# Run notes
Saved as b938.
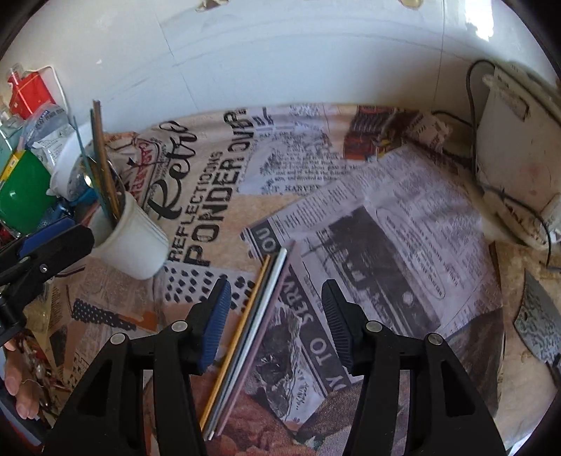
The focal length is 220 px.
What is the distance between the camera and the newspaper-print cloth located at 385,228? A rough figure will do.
23 cm
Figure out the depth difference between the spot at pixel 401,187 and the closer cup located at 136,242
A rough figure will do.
4 cm
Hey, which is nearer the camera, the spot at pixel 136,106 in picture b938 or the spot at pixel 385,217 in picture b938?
The spot at pixel 385,217 in picture b938
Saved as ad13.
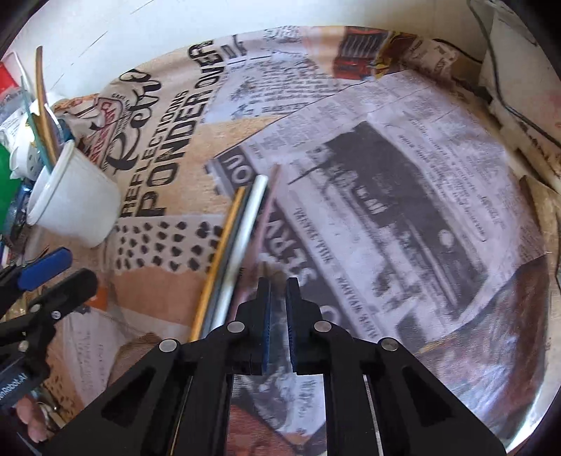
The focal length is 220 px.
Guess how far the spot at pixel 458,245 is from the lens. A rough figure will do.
12 cm
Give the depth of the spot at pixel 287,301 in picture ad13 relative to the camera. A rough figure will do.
10 cm
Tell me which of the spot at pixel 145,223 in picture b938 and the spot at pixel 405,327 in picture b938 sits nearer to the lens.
The spot at pixel 405,327 in picture b938
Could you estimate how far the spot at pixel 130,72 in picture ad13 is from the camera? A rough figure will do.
23 cm
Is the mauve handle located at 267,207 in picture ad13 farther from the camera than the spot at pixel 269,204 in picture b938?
No
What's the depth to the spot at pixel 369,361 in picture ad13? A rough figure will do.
6 cm
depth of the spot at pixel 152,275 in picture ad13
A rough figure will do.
15 cm
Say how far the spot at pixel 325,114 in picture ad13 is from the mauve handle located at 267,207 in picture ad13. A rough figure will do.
11 cm
